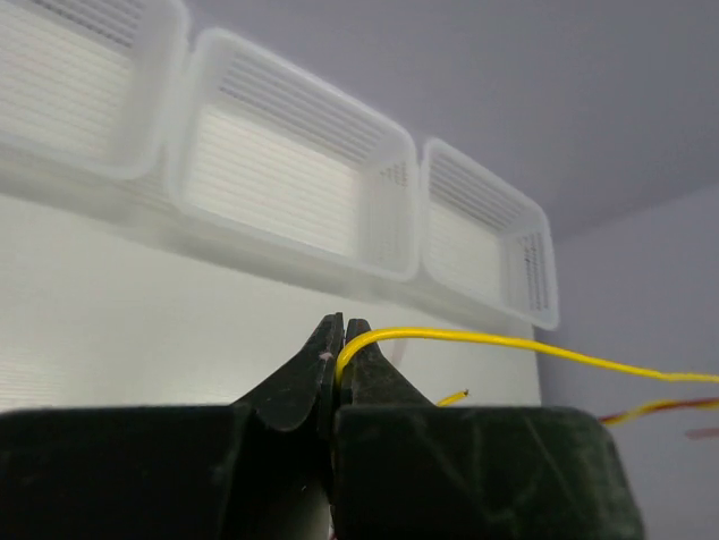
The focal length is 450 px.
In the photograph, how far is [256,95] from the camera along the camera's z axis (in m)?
0.62

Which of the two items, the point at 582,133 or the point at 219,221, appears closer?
the point at 219,221

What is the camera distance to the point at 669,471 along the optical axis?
2.323 ft

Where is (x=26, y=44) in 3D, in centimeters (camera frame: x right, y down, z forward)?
(-36.9, -24.9, 49.5)

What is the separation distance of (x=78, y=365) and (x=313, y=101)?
44.2 cm

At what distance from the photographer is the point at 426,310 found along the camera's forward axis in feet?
2.49

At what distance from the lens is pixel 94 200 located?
0.50 m

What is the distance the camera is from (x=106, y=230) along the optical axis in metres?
0.49

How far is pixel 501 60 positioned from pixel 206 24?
1.242ft

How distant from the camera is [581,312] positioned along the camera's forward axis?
0.90 meters

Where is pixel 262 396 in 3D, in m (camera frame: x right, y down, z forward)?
(-0.018, 0.023, 0.082)

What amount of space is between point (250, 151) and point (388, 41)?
0.24m

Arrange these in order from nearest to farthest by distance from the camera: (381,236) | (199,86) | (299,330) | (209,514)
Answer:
1. (209,514)
2. (199,86)
3. (299,330)
4. (381,236)

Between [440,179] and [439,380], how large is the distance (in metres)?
0.35

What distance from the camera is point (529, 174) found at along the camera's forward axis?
2.642ft

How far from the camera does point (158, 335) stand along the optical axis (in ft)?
1.62

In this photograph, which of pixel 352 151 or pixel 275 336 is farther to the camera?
pixel 352 151
